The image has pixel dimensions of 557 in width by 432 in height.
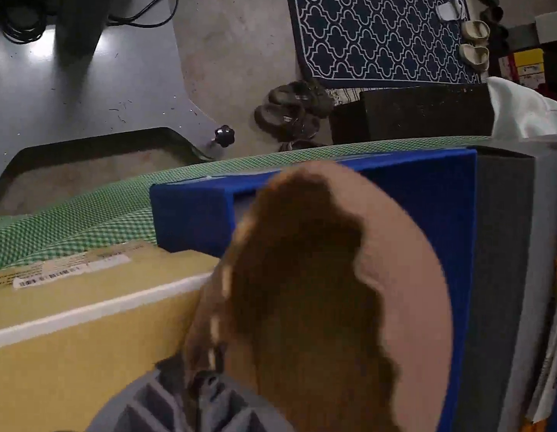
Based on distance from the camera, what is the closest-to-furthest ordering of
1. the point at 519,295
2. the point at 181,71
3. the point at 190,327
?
the point at 190,327, the point at 519,295, the point at 181,71

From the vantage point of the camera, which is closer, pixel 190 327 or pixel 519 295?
pixel 190 327

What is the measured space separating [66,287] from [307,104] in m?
1.346

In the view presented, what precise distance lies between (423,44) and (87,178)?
1.503m

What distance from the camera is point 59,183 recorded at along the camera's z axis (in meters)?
0.933

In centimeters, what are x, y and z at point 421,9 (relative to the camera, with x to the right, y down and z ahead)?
(63.8, -90.0, 171.1)

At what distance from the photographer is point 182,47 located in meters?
1.148

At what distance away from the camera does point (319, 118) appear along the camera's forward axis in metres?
1.430

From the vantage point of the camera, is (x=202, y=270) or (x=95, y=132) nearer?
(x=202, y=270)

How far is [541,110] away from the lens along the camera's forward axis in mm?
400

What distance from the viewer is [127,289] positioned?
0.362 feet

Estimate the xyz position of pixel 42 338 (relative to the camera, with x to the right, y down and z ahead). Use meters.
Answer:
(-0.062, 0.032, 0.086)

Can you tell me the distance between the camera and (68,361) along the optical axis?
8.9cm

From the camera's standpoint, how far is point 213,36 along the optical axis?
3.957 feet

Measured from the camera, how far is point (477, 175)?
9.55 inches

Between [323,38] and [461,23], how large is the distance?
871 millimetres

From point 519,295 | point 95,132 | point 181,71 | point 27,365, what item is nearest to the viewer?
point 27,365

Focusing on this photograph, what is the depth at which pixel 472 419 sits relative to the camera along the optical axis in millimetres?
265

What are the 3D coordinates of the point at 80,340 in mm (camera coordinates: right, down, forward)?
(-54, 34, 92)

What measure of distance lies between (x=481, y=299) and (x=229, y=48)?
1.188 meters

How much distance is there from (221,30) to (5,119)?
2.379 ft

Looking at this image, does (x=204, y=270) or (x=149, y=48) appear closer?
(x=204, y=270)

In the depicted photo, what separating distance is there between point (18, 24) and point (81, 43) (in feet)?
0.549
